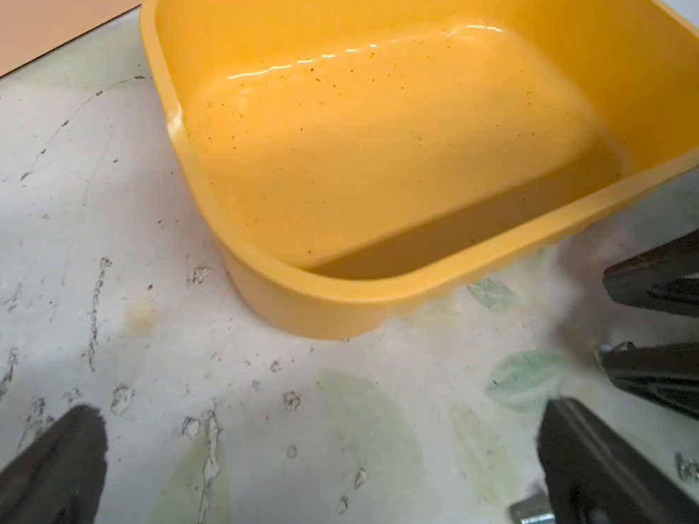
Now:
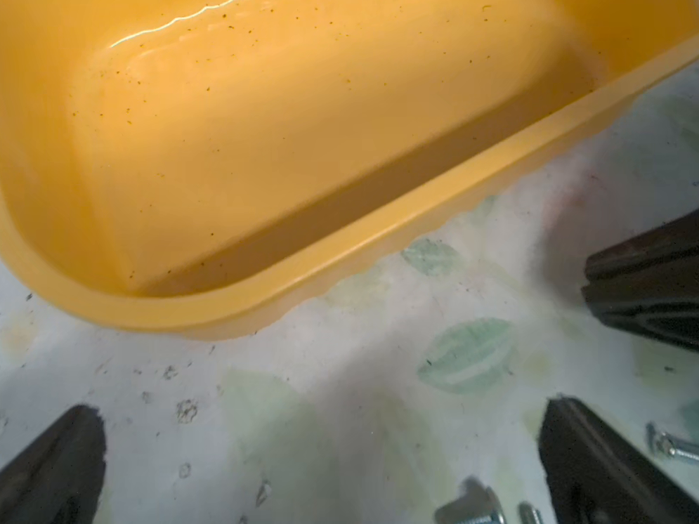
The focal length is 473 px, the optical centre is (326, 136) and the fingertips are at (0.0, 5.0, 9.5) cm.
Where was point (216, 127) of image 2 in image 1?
[308, 162]
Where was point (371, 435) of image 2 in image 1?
[449, 438]
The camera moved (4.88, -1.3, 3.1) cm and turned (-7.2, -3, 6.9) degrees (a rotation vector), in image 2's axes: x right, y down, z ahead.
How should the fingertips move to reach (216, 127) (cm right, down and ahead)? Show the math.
Same point in image 1: (308, 162)
Lens distortion: small
Corrected for the turn = (308, 162) rotated by (7.2, 3, -6.9) degrees = (332, 103)
Disparity in x = 332 − 216 = 116 px
Pixels from centre = 332 − 326 = 6 px
Depth = (focal length × move right − pixels from centre × move ahead) / disparity = (473 × 4.88 − 6 × 3.1) / 116 = (2308.24 − 18.6) / 116 = 2289.64 / 116 = 19.7 cm
Right of the camera = (x − centre x) × depth / focal length = (216 − 326) × 19.7 / 473 = -4.6 cm
Down from the camera = (y − centre y) × depth / focal length = (127 − 136) × 19.7 / 473 = -0.4 cm
Offset = (right, down, depth) − fingertips = (-4.6, -0.4, 19.7) − (0.0, 5.0, 9.5) = (-4.6, -5.4, 10.2) cm
Would closing now pinch that exact spot? no
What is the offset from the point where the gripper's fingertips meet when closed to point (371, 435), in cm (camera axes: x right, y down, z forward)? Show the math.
Same point in image 1: (449, 438)
Lens distortion: small
Corrected for the turn = (449, 438) rotated by (7.2, 3, -6.9) degrees = (497, 347)
Disparity in x = 497 − 371 = 126 px
Pixels from centre = 497 − 326 = 171 px
Depth = (focal length × move right − pixels from centre × move ahead) / disparity = (473 × 4.88 − 171 × 3.1) / 126 = (2308.24 − 530.1) / 126 = 1778.14 / 126 = 14.1 cm
Right of the camera ≈ 1.4 cm
Down from the camera ≈ 8.3 cm
Offset = (right, down, depth) − fingertips = (1.4, 8.3, 14.1) − (0.0, 5.0, 9.5) = (1.4, 3.3, 4.6) cm
Would closing now pinch that exact spot? no
